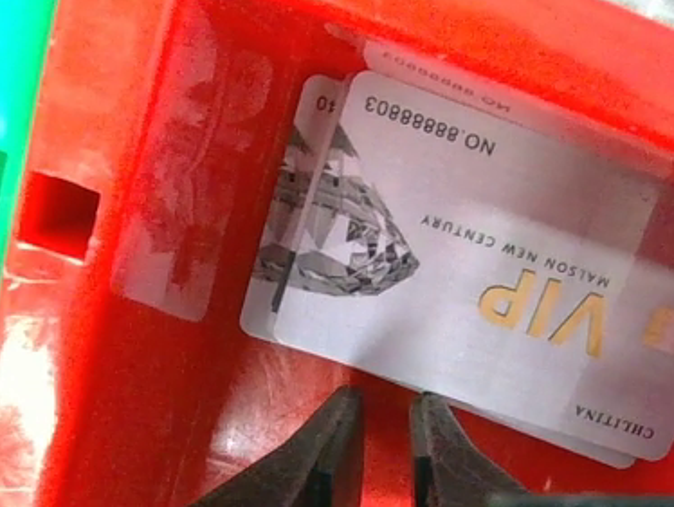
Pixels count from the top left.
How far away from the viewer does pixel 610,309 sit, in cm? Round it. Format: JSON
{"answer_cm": 14}
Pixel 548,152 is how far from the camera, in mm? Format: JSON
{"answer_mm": 133}
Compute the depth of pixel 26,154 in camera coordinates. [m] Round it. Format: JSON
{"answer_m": 0.07}
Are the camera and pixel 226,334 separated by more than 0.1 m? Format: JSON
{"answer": true}
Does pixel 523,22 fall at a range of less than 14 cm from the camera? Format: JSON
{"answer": true}
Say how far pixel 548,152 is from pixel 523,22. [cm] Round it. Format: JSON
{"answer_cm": 7}
